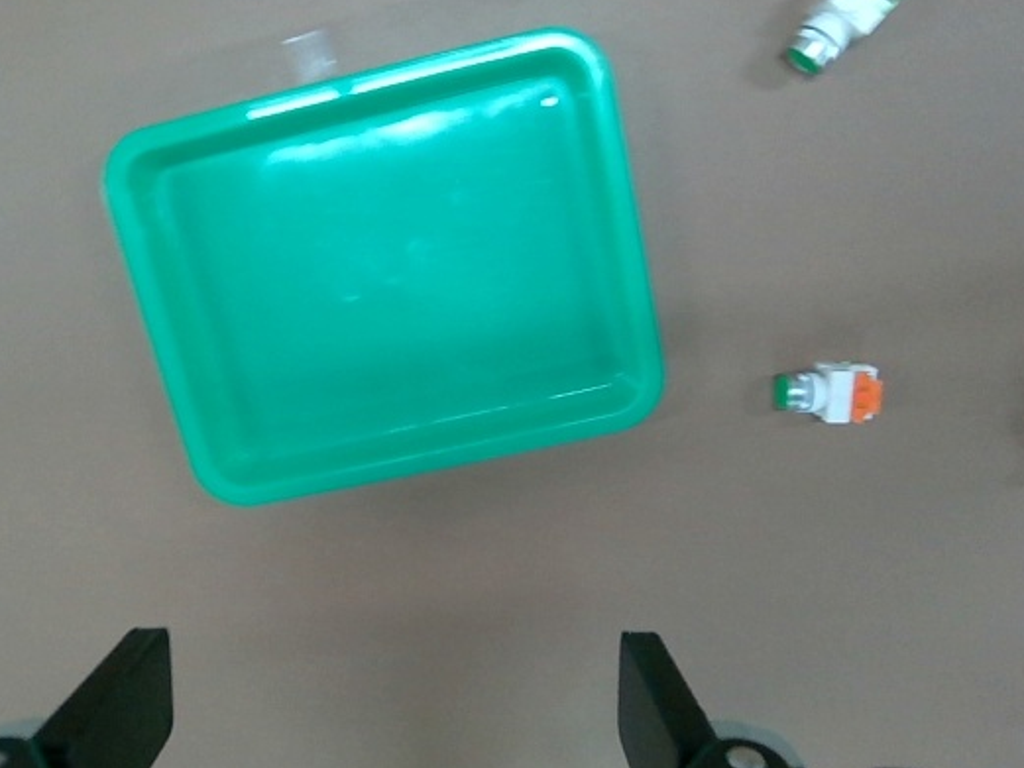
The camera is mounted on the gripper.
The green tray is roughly 345 millimetres across.
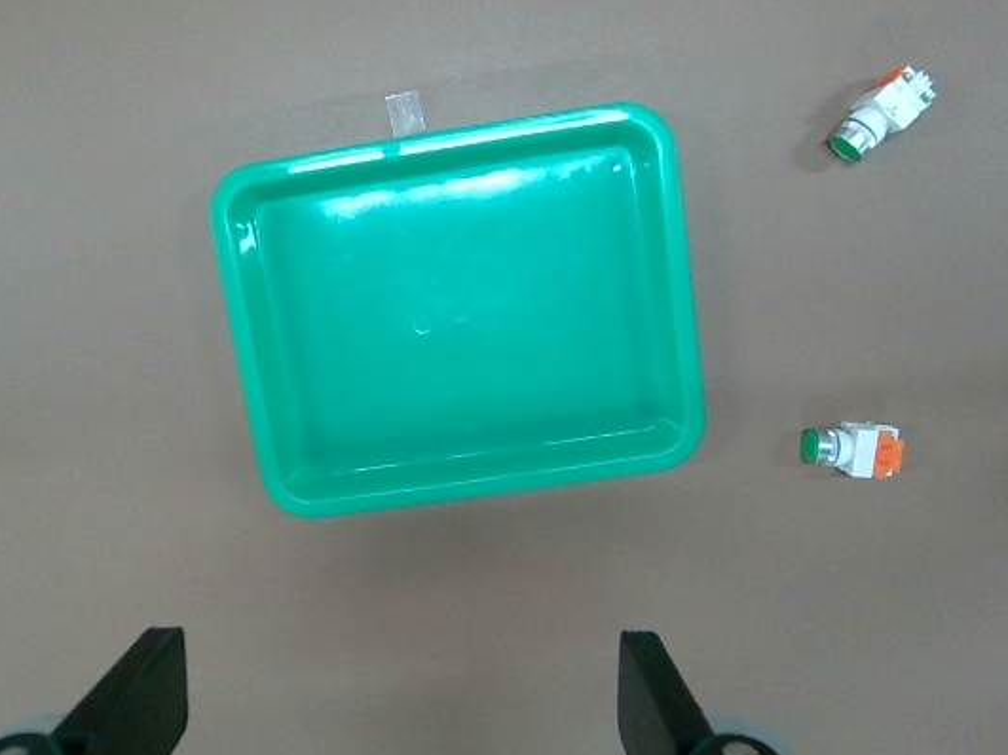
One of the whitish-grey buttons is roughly 41 millimetres across.
